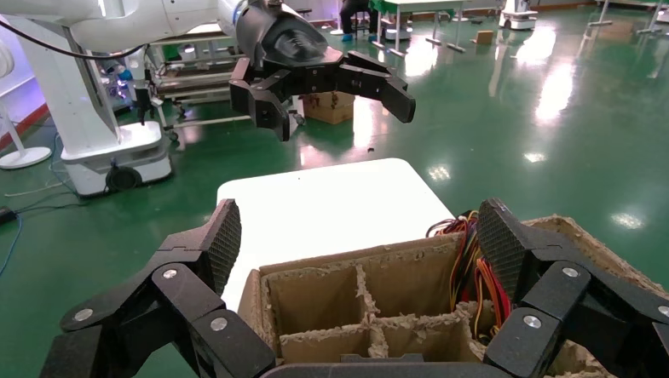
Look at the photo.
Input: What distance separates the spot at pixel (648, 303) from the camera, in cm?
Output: 8.8 centimeters
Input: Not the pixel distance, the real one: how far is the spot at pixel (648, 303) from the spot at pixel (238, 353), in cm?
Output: 9.6 centimeters
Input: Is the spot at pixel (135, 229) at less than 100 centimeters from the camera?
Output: No
